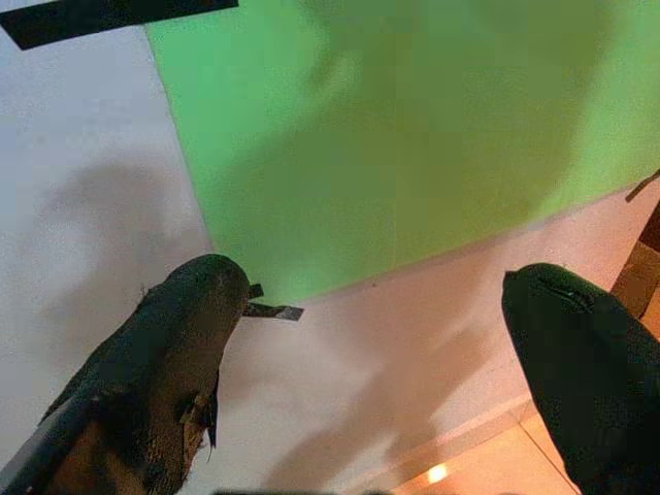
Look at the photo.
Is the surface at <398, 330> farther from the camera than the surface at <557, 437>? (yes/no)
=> Yes
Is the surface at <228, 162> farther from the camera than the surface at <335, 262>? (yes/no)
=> No
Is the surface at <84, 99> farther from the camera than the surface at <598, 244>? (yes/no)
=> No
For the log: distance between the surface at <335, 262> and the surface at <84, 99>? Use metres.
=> 0.225
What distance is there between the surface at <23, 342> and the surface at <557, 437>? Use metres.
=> 0.349
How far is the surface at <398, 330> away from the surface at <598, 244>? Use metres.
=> 0.309
